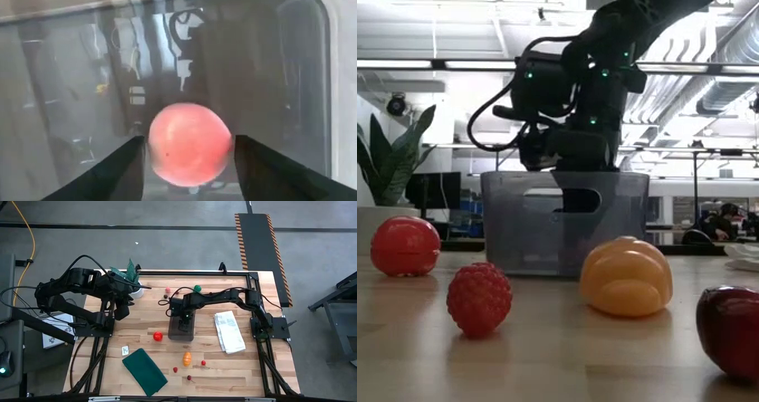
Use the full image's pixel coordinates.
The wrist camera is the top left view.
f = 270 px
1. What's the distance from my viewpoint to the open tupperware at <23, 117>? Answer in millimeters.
136
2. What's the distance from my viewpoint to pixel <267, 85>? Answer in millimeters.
119
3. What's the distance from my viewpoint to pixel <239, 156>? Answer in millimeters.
99
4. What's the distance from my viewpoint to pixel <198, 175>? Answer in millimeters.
109
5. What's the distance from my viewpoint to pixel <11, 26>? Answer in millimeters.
128
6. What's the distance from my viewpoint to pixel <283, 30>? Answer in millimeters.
114
